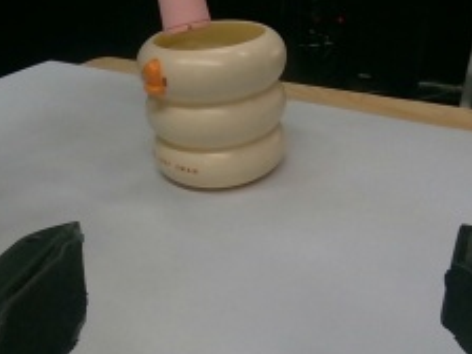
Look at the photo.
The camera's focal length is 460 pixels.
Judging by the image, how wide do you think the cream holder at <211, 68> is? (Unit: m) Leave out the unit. 0.092
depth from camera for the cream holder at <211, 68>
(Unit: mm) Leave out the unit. 279
